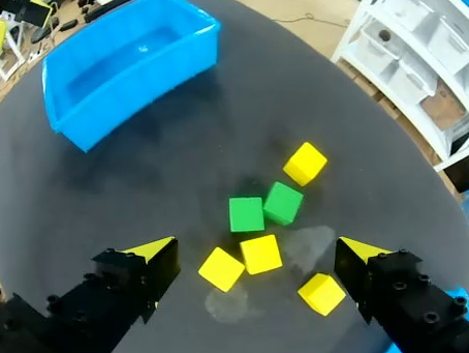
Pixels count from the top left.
Of the two sideways gaps around the yellow cube located at (x=307, y=162), is the gap to the left border the larger one?
yes
Turn this picture through a full turn: is the yellow cube located at (x=307, y=162) then on the left or right of it?
right
